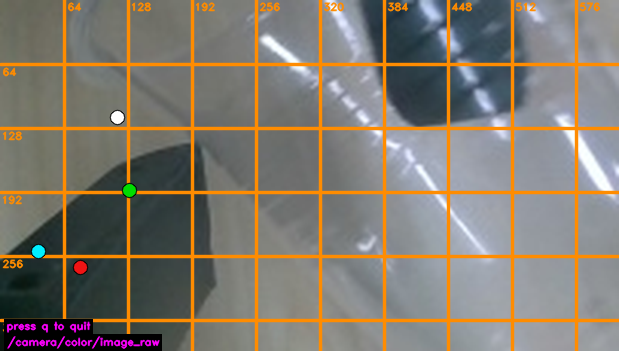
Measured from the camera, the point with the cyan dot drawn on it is 7.5 centimeters away.
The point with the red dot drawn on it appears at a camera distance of 7.2 centimeters.
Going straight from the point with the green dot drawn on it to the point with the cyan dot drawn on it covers 1.6 centimeters.
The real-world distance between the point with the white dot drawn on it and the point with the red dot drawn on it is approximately 14.1 centimeters.
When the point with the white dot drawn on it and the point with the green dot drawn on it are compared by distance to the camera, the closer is the point with the green dot drawn on it.
